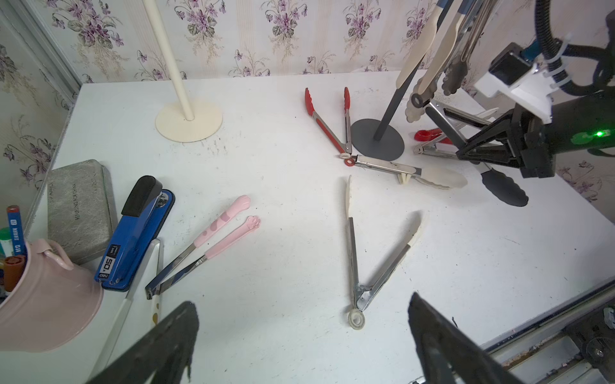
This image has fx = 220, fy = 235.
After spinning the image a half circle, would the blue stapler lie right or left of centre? right
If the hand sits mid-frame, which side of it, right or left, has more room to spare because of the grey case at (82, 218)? right
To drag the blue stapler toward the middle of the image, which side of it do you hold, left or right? right
